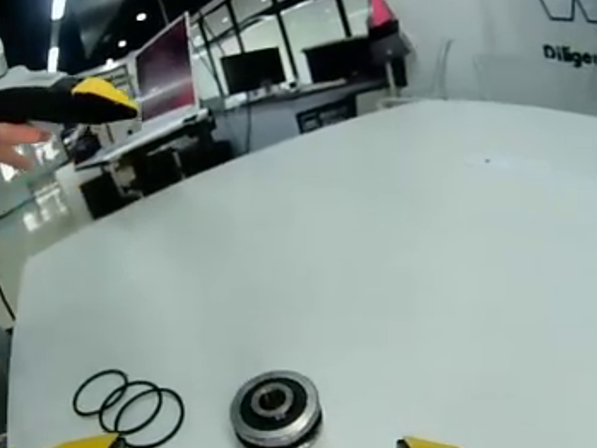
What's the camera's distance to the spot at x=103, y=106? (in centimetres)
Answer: That's 19.4 centimetres.
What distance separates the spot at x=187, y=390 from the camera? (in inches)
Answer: Approximately 7.2 inches.
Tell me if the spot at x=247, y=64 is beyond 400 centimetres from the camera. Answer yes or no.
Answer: no
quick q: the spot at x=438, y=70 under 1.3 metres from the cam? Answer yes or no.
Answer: no
